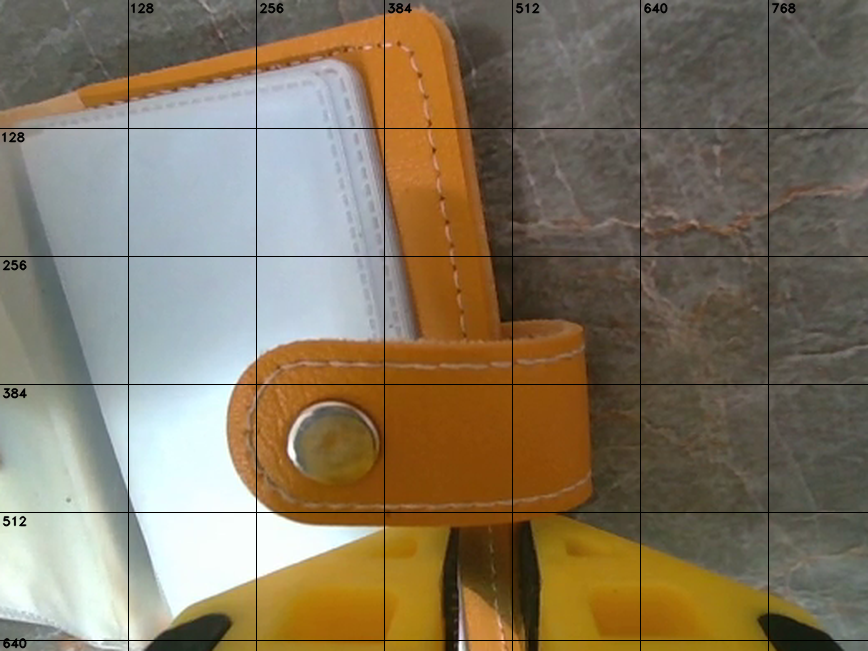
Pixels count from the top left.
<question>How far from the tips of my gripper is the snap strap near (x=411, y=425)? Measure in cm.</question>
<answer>About 3.6 cm.</answer>
